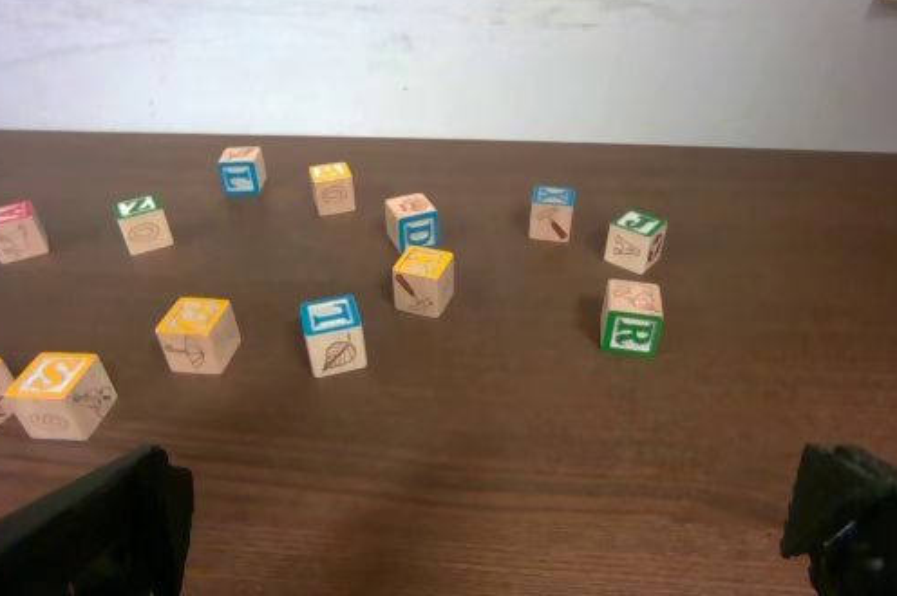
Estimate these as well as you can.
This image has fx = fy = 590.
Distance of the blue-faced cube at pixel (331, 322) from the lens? 0.314 m
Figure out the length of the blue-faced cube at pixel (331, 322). 0.041 m
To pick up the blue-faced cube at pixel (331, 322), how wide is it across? 0.029 m
